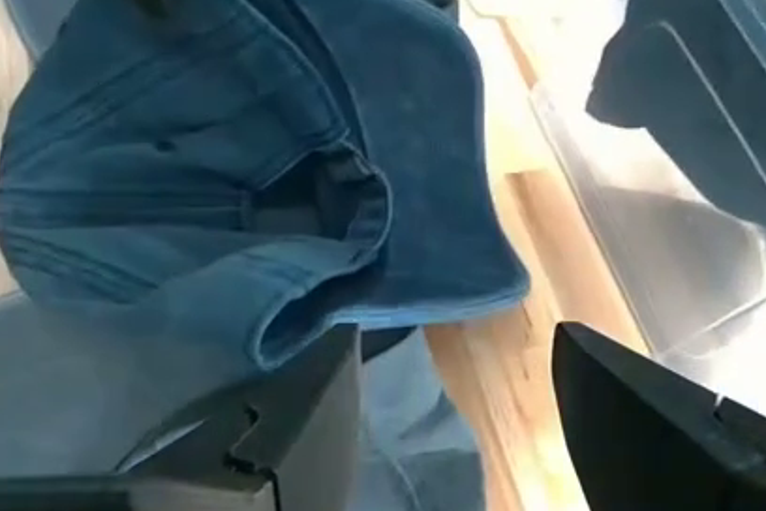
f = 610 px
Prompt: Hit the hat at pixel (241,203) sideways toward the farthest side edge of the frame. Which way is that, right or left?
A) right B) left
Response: A) right

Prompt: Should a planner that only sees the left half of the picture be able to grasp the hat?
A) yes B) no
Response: A) yes

